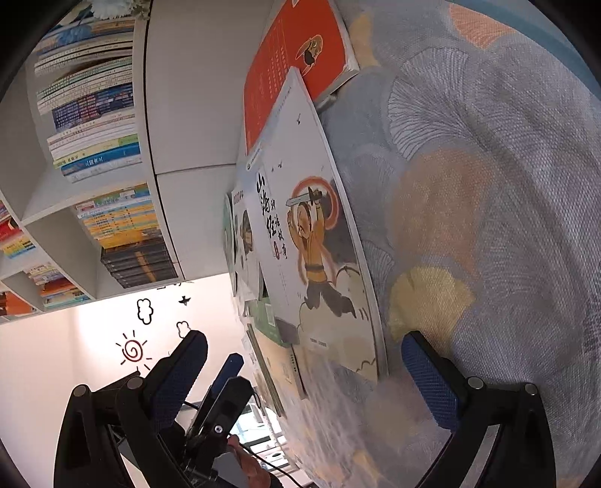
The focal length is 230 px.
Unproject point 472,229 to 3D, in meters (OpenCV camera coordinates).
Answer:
(0.059, -0.012, 0.064)

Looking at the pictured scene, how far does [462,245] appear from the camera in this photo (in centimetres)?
6.9

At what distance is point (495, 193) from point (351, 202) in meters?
0.080

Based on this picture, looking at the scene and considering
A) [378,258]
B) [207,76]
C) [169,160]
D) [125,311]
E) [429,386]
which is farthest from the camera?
[125,311]

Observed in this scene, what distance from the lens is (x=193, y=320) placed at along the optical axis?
171.9 centimetres

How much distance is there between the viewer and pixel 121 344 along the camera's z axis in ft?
4.634

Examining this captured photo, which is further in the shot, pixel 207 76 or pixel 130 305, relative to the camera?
pixel 130 305

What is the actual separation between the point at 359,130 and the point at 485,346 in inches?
4.55

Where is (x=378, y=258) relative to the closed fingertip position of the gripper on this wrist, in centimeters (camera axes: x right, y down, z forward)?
(3.8, -4.0, -1.6)

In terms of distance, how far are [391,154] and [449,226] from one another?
0.134 feet

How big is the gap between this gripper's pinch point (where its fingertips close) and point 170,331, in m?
1.904

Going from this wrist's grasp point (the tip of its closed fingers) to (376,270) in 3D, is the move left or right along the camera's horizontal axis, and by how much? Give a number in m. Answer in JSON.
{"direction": "right", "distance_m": 0.037}

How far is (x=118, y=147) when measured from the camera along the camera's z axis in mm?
314

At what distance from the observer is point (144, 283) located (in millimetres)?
712

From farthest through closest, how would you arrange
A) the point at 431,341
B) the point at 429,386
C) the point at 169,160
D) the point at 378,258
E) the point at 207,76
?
the point at 169,160 → the point at 207,76 → the point at 378,258 → the point at 431,341 → the point at 429,386

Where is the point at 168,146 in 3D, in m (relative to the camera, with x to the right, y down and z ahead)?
(-0.261, -0.231, 0.354)

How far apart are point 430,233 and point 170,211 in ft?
1.896

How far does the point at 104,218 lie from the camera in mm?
438

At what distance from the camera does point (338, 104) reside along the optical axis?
0.367 ft

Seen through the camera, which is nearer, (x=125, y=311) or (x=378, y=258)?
(x=378, y=258)

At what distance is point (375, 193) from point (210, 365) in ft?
6.092

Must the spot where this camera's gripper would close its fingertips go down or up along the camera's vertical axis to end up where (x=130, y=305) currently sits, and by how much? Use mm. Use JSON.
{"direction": "down", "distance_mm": 314}

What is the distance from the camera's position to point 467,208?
6.4 centimetres

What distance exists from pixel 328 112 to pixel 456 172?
93 mm

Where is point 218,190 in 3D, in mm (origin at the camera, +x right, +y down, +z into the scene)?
(-201, -179, 512)

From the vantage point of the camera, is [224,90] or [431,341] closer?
[431,341]

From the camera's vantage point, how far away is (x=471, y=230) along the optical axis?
2.54 inches
